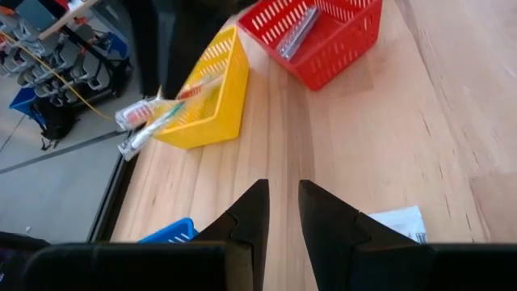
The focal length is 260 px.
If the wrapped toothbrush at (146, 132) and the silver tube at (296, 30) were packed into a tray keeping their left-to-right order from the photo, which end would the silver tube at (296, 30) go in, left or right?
right

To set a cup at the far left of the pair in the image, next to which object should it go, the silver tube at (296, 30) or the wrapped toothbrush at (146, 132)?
the wrapped toothbrush

